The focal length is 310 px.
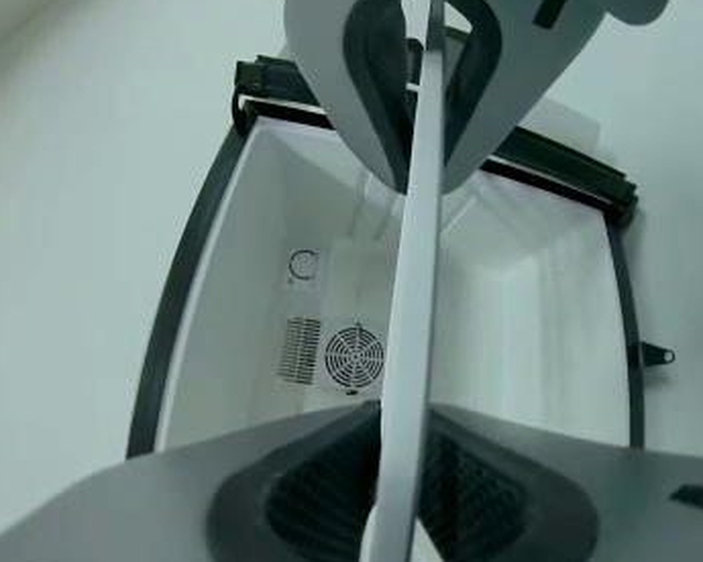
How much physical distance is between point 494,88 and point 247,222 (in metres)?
0.264

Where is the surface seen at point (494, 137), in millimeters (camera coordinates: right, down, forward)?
(46, -47, 87)

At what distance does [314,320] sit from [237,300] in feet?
0.503

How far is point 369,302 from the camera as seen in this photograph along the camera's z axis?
0.457 metres

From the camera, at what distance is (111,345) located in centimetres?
49.7

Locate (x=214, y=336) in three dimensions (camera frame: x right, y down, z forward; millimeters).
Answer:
(-118, 50, 261)

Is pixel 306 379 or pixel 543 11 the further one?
pixel 306 379

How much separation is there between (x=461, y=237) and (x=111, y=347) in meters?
0.630

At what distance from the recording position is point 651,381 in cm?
26.0

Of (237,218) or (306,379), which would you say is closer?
(237,218)

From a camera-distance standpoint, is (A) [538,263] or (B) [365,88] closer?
(B) [365,88]

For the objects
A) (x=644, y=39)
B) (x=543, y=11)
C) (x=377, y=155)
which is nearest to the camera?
(x=543, y=11)

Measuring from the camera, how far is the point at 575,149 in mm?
274

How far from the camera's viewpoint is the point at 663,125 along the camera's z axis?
25.2 centimetres

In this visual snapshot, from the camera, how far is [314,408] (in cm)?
40.5

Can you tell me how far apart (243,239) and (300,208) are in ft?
0.446

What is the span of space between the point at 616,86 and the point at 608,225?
25.6 cm

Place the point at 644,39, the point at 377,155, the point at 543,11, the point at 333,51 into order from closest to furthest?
the point at 543,11 → the point at 333,51 → the point at 377,155 → the point at 644,39

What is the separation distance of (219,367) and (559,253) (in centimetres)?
44.2

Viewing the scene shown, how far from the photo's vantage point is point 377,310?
0.455 meters

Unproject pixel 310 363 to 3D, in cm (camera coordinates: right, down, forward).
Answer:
(-5.6, 11.3, 42.2)

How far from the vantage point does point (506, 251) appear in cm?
44.3

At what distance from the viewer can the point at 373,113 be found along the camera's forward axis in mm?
92
